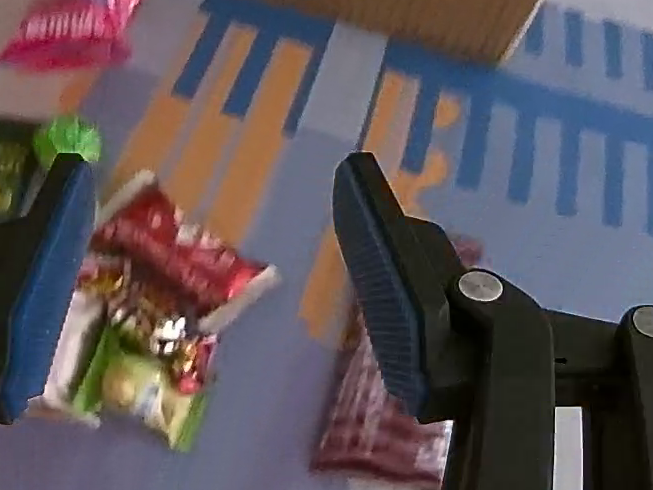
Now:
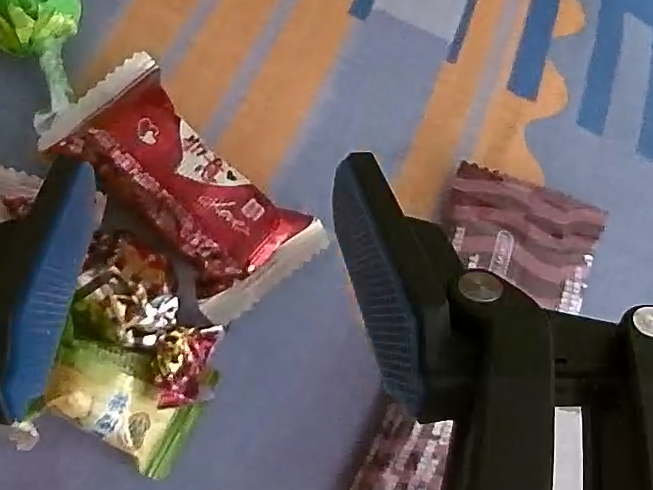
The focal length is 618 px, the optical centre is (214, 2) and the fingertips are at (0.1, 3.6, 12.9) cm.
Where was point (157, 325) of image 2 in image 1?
[173, 336]
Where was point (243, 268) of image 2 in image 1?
[224, 296]
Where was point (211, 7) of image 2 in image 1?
[188, 137]
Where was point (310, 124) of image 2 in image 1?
[261, 208]
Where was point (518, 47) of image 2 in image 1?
[407, 138]
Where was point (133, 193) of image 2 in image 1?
[148, 257]
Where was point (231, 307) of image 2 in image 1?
[219, 322]
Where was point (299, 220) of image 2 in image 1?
[258, 265]
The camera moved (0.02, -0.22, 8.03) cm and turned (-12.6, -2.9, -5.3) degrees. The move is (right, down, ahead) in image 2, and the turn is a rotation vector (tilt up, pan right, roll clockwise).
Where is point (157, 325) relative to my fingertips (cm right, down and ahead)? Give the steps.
Same point in image 1: (173, 336)
Lens distortion: too large to triangulate
Depth by eye ≈ 11.4 cm
Right of the camera ≈ -1.2 cm
Down from the camera ≈ 6.6 cm
From the fingertips = (right, down, depth) − fingertips = (-1.2, 6.6, 11.4) − (0.1, 3.6, 12.9) = (-1.3, 3.0, -1.5) cm
If I closed now, would that point be between the fingertips? no
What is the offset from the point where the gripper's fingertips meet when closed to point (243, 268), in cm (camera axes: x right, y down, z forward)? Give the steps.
Same point in image 1: (224, 296)
Lens distortion: too large to triangulate
Depth by eye ≈ 11.7 cm
Right of the camera ≈ 0.6 cm
Down from the camera ≈ 5.4 cm
From the fingertips = (right, down, depth) − fingertips = (0.6, 5.4, 11.7) − (0.1, 3.6, 12.9) = (0.5, 1.8, -1.2) cm
If I closed now, would that point be between the fingertips? maybe
